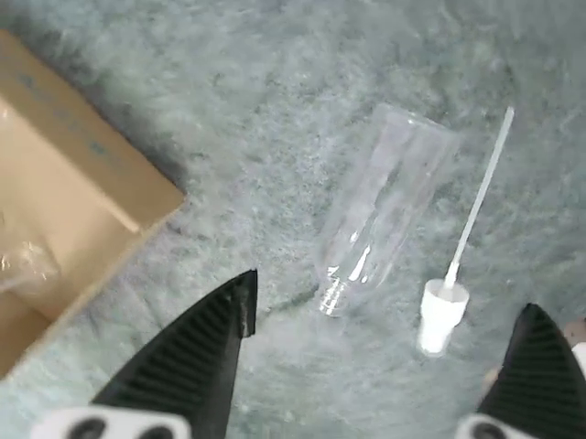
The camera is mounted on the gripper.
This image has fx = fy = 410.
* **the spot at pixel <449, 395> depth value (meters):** 0.266
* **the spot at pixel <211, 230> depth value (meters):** 0.253
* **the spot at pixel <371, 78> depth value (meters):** 0.212
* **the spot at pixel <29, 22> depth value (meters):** 0.223
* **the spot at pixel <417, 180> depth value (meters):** 0.225
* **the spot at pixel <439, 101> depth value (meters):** 0.211
